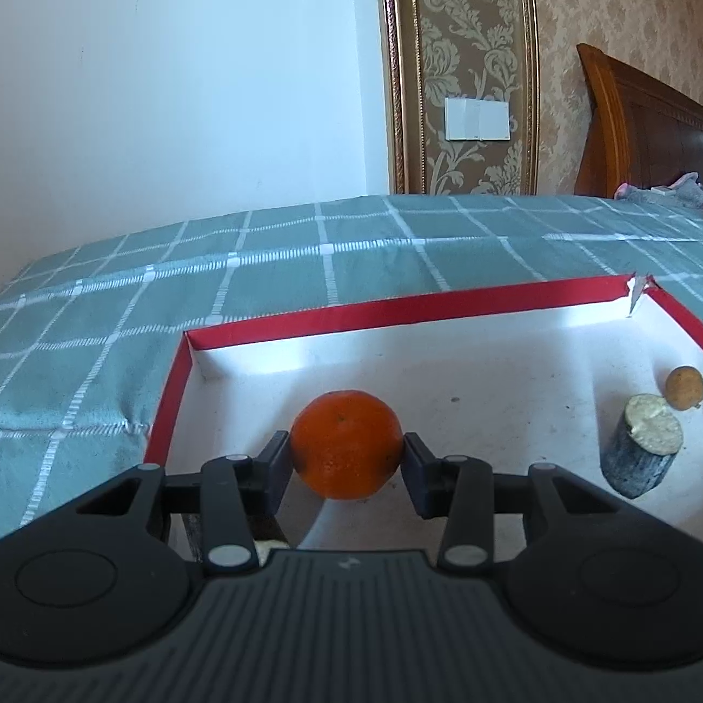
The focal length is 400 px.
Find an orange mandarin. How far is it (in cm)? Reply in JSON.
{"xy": [346, 444], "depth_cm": 12.6}
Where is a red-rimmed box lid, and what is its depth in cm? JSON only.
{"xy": [413, 309], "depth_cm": 22.9}
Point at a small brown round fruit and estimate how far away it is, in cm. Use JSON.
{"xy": [685, 388], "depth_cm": 16.6}
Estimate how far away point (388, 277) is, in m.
0.331
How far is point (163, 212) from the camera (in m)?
0.670
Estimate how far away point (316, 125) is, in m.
0.691
